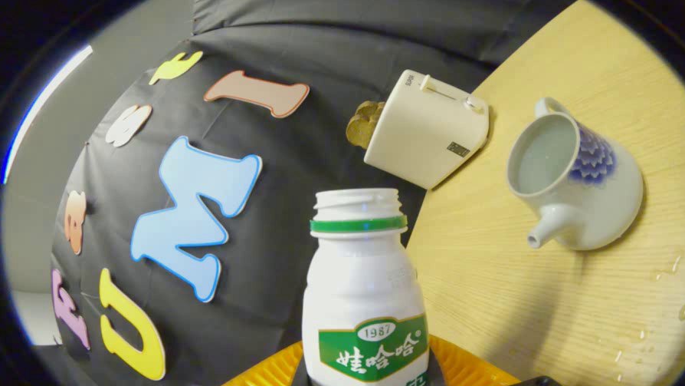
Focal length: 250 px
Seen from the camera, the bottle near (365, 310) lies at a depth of 73 mm.
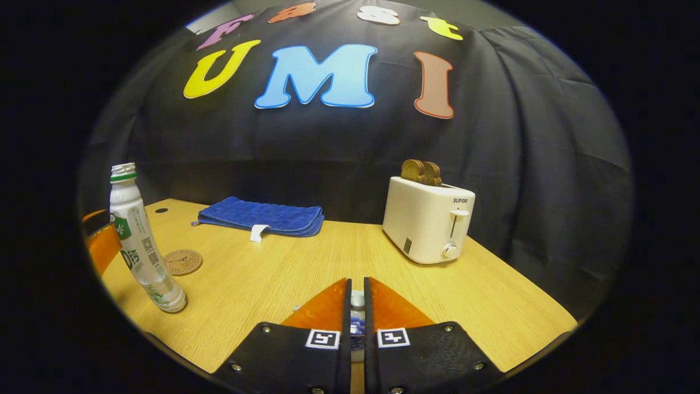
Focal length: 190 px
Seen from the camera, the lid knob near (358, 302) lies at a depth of 100 mm.
